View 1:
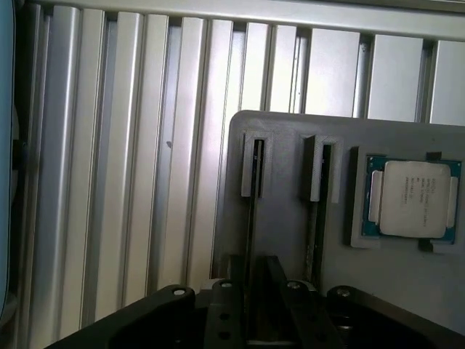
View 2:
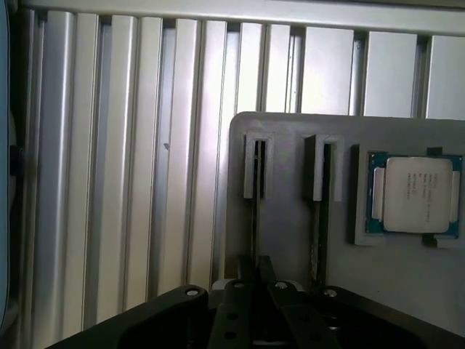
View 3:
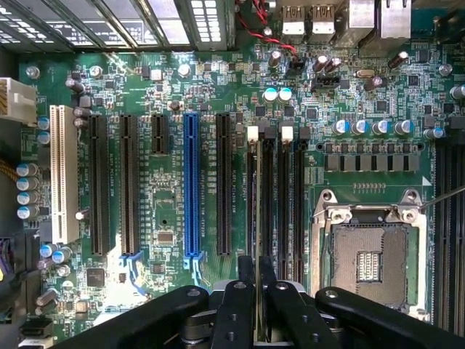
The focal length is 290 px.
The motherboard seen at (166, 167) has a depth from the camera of 19.0 centimeters.
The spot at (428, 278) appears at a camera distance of 19.0 centimeters.
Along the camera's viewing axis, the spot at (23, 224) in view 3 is 19.0 centimeters out.
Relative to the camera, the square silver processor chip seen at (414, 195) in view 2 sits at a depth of 15.7 centimeters.
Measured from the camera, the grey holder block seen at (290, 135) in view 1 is 17.1 centimeters away.
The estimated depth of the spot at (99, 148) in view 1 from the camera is 18.4 centimeters.
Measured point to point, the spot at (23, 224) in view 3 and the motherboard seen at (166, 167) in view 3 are 10.4 centimeters apart.
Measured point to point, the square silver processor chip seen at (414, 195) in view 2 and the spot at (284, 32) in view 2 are 12.4 centimeters apart.
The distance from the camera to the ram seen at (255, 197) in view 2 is 15.5 centimeters.
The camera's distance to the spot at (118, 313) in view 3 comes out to 19.3 centimeters.
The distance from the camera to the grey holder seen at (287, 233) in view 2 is 17.0 centimeters.
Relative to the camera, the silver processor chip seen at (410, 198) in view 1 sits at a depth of 15.8 centimeters.
